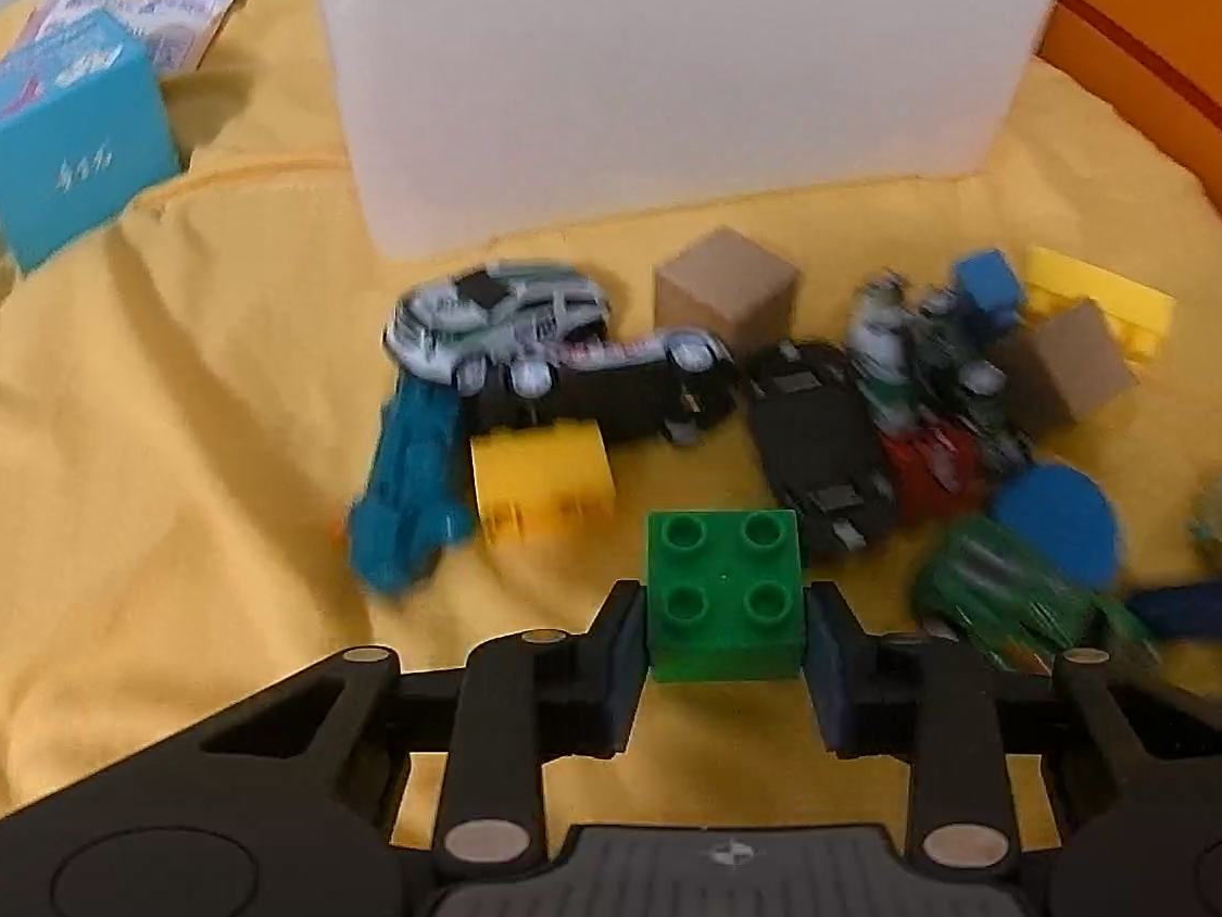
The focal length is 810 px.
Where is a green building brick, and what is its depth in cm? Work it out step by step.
Pixel: (722, 593)
Endpoints: (723, 511), (727, 682)
Size in the image = √((727 - 723)² + (682 - 511)²) = 171 px
Real size ≈ 3.2 cm
Depth = focal length × real size / size in the image = 810 × 3.2 / 171 = 15.2 cm
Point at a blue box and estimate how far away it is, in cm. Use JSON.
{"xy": [63, 148], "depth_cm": 20.8}
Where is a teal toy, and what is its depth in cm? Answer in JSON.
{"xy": [405, 479], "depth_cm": 17.5}
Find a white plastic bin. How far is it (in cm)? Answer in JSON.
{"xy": [671, 7], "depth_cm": 20.0}
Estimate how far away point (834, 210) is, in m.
0.277
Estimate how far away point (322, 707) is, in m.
0.082
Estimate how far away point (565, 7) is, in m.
0.189
